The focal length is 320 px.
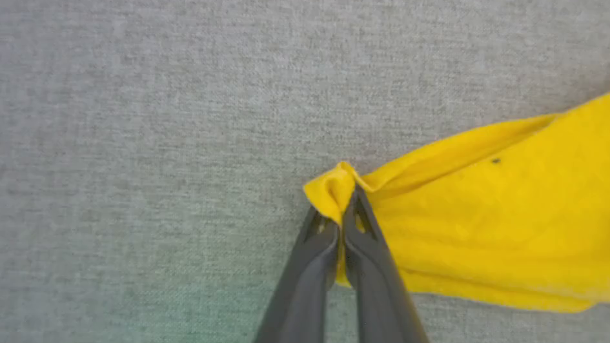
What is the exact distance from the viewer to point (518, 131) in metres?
0.091

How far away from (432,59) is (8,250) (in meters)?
0.143

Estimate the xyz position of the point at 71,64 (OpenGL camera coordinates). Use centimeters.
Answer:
(-7.3, 3.4, -10.2)

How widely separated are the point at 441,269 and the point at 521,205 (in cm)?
2.9

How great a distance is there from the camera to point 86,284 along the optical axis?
0.095 metres

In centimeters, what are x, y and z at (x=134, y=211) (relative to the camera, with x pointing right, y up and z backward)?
(-5.0, -1.2, -9.6)

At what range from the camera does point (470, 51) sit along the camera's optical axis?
0.099 meters

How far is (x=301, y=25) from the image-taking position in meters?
0.102

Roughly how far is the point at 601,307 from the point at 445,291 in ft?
0.174

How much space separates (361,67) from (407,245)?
0.057 meters

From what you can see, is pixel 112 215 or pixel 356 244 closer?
pixel 356 244

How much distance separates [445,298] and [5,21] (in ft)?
0.545

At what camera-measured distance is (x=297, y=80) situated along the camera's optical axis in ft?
0.325

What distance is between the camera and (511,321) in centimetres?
9.0

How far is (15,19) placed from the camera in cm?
10.6

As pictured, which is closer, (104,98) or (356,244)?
(356,244)

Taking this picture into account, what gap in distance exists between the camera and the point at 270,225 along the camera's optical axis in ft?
0.310

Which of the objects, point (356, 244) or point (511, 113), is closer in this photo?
point (356, 244)

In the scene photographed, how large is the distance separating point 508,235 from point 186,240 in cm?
9.3

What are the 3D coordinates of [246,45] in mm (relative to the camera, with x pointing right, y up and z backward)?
(-18, 40, -101)

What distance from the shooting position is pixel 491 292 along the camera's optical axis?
0.089 meters
